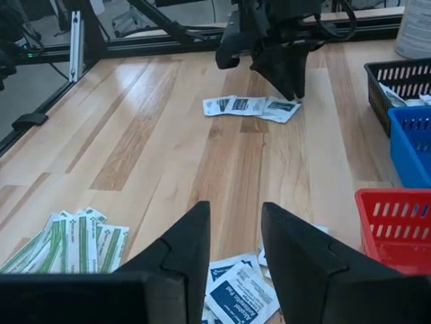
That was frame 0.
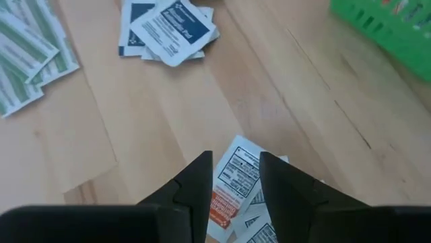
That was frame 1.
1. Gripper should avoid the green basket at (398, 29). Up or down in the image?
down
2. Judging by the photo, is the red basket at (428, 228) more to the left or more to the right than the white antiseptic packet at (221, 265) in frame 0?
right
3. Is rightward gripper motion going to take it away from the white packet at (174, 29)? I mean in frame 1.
yes
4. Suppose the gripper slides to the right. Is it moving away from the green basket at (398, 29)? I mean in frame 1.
no
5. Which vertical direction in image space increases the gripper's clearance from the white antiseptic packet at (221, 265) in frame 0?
up
